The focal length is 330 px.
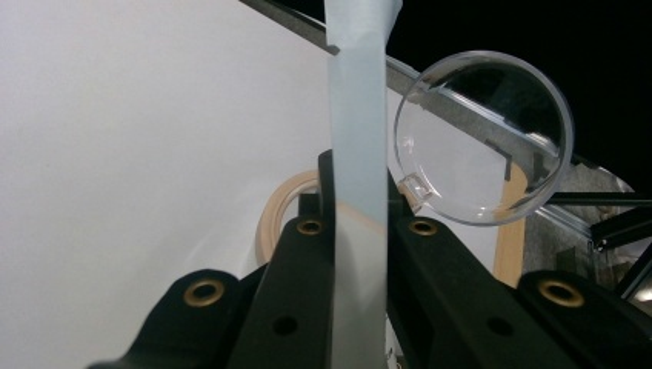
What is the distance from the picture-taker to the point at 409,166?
18.2 cm

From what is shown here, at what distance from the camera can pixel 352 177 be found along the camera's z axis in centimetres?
7.4

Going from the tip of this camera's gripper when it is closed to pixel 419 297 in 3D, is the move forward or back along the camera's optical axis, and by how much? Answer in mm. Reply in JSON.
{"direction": "back", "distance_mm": 47}

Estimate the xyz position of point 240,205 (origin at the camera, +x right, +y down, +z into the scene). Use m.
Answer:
(-0.067, 0.016, 0.262)

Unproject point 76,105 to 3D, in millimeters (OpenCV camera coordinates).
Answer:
(-197, -63, 261)

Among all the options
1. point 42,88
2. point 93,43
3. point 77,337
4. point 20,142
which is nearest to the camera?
point 77,337

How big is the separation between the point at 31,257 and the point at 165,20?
249 mm

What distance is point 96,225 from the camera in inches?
8.76

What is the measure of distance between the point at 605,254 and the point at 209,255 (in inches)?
63.61

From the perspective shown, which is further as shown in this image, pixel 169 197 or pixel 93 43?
pixel 93 43

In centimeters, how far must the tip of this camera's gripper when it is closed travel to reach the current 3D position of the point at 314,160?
19.6

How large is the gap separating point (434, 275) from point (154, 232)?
0.721ft

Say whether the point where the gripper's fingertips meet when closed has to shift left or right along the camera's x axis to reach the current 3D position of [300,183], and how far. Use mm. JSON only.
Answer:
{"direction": "left", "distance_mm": 23}

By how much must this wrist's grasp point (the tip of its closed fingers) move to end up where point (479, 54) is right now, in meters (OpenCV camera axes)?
(0.055, -0.057, 0.030)

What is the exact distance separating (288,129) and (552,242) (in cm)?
132.5

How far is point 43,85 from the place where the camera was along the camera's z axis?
261 millimetres

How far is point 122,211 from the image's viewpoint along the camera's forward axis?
0.762 feet

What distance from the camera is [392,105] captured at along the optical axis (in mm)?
380

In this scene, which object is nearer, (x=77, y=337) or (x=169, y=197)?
(x=77, y=337)

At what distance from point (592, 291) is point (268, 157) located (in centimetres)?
25.5

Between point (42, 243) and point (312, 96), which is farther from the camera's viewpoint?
point (312, 96)

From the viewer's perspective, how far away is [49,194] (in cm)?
22.3

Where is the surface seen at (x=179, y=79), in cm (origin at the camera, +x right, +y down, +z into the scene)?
(-13.4, -9.7, 30.4)

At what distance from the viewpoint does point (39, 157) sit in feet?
0.764

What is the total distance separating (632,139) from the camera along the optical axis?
100.2 centimetres

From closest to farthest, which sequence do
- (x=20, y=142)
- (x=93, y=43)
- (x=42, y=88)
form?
(x=20, y=142), (x=42, y=88), (x=93, y=43)

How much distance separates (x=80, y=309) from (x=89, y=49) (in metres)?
0.223
